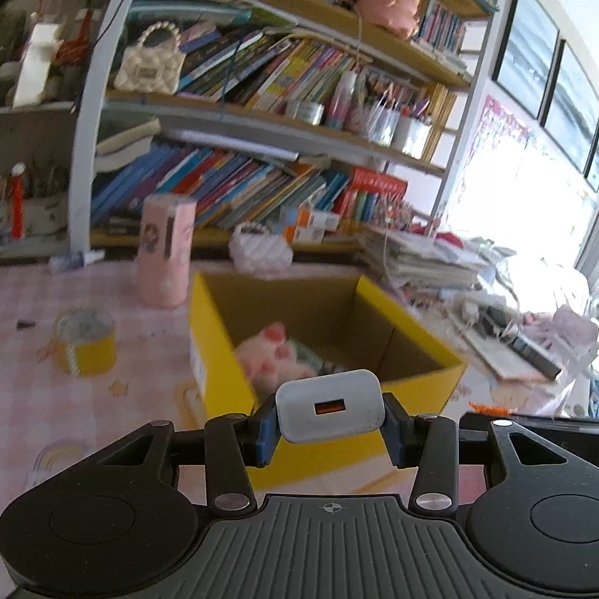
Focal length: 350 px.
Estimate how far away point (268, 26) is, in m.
0.528
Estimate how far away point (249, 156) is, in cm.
70.5
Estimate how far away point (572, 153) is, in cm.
181.0
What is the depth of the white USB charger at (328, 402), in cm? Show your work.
Actual size ≈ 2.3 cm
Edges: (324, 376), (335, 438)
Size in pixels = √((335 − 324)² + (438 − 376)²) = 63 px
Distance = focal length × actual size ÷ size in pixels = 350 × 2.3 ÷ 63 = 12.8 cm
